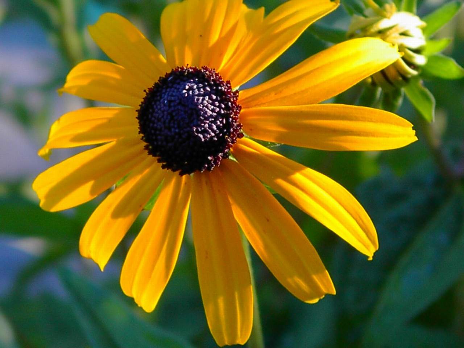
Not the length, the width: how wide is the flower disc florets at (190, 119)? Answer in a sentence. The flower disc florets at (190, 119) are approximately 1.6 cm in width.
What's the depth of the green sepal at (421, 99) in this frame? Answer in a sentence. The z-distance from the camera to the green sepal at (421, 99) is 15.6 cm.
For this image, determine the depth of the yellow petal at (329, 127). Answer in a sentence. By my estimate, the yellow petal at (329, 127) is 13.9 cm from the camera.
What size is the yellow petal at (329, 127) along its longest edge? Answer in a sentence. Physically, the yellow petal at (329, 127) is about 2.5 cm in length.
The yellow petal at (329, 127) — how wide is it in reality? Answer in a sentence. Side to side, the width of the yellow petal at (329, 127) is about 0.6 cm.
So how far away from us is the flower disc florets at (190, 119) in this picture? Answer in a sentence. The distance between the lens and the flower disc florets at (190, 119) is 15.0 cm.
